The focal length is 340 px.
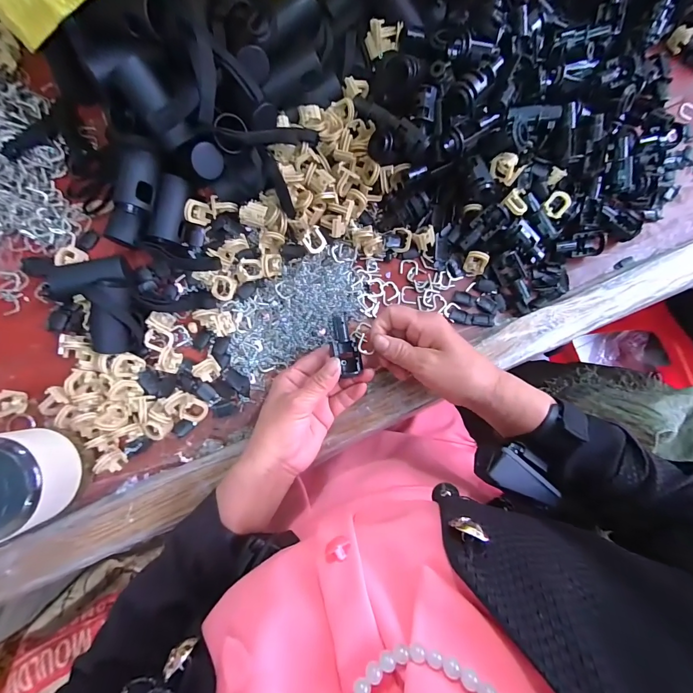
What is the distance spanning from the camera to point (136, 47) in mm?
269

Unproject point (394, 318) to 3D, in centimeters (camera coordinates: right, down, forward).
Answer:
(4.1, -2.4, 28.9)

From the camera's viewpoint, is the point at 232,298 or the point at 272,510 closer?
the point at 272,510

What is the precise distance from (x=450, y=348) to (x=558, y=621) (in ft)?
0.550

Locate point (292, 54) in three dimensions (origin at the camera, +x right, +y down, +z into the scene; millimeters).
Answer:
(-51, -278, 322)

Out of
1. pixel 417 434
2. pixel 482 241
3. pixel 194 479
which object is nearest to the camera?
pixel 194 479

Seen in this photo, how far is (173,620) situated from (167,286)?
276 millimetres

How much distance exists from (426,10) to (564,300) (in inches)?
13.14

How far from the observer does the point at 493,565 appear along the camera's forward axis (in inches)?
6.55

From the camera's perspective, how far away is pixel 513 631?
13.8 centimetres

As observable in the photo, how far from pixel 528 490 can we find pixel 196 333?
0.333 meters

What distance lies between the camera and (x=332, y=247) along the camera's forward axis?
34.6cm

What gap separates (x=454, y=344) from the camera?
0.874ft

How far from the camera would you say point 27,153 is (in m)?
0.326

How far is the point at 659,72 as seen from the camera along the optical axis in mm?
385

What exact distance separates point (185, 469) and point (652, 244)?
0.559 m

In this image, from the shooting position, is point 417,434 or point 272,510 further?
point 417,434

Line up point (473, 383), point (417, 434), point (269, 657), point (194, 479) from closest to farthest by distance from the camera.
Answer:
1. point (269, 657)
2. point (473, 383)
3. point (194, 479)
4. point (417, 434)

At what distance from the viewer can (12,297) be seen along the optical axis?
32.7 cm

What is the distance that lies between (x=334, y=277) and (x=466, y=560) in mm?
261

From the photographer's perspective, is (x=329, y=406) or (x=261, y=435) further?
(x=329, y=406)

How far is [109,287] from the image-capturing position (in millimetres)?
292

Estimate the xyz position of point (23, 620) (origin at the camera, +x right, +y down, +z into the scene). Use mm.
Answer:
(-557, 473, 584)
